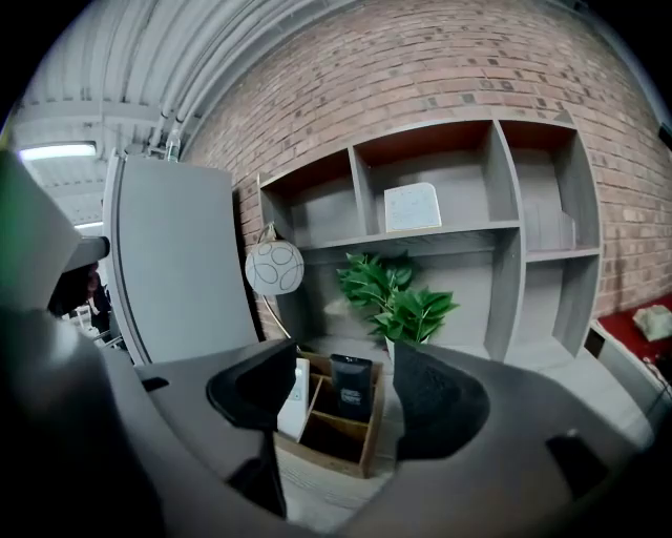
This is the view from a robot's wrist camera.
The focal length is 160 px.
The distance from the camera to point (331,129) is 45.2 cm.
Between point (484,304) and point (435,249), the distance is 21.1 cm.
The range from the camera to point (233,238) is 66.3 cm.
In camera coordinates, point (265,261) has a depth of 29.1 cm.
